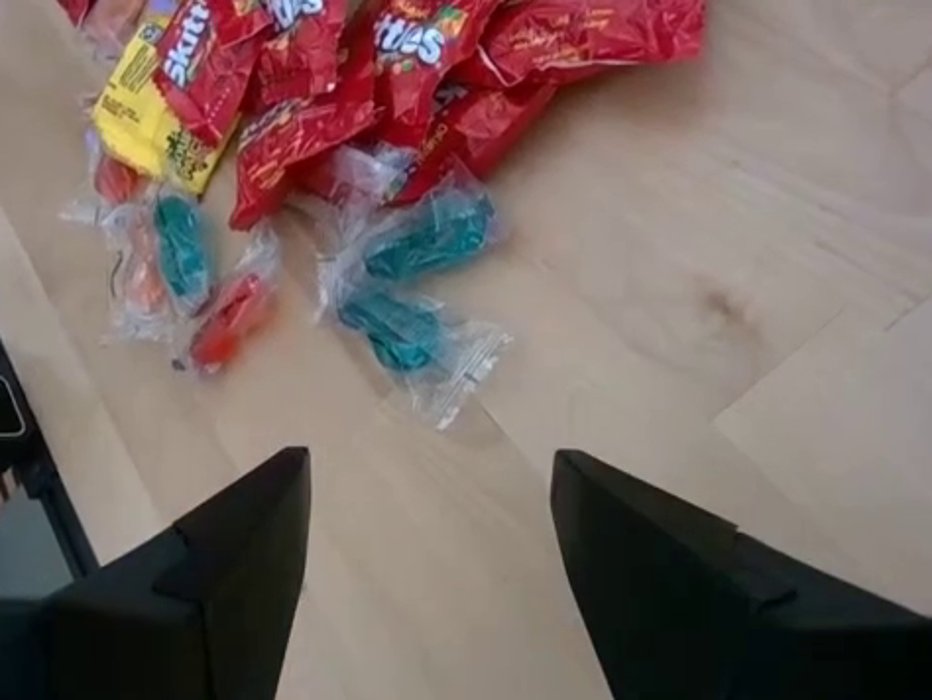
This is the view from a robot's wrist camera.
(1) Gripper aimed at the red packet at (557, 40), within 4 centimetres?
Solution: No.
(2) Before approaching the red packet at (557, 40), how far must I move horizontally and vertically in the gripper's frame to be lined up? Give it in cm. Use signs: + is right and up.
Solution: 4.7, 8.0
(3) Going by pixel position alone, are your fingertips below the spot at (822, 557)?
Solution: No.
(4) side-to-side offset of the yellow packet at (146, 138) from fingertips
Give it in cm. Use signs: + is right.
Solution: -11.8
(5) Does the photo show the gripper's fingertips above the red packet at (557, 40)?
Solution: No.
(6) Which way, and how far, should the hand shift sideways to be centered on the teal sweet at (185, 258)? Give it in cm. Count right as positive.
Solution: -9.2
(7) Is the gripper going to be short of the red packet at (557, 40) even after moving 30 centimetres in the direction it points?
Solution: No.
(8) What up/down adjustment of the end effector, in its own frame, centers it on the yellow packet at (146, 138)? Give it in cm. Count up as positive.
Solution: 4.8
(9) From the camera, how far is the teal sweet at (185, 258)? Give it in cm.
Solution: 27.5
